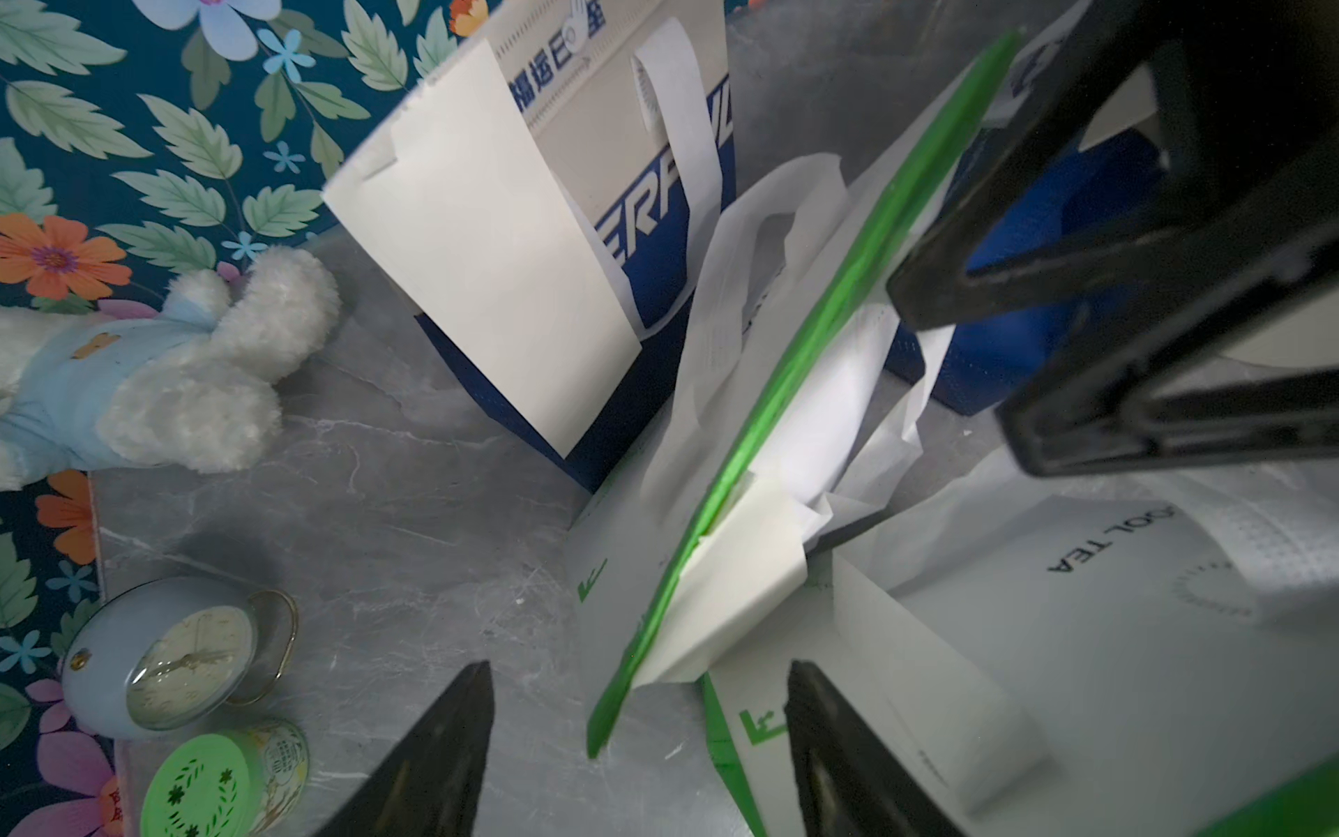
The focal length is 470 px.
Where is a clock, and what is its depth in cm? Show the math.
Position in the image: (167, 653)
Edge pixels: (154, 581), (202, 715)
Apparent size = √((202 - 154)² + (715 - 581)²) = 142 px
True size ≈ 9.0 cm
Depth = focal length · true size / apparent size = 470 · 9.0 / 142 = 29.8 cm
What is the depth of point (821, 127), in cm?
47.4
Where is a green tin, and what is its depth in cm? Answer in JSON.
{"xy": [224, 782], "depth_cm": 28.6}
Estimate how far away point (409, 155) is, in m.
0.149
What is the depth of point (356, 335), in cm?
44.2
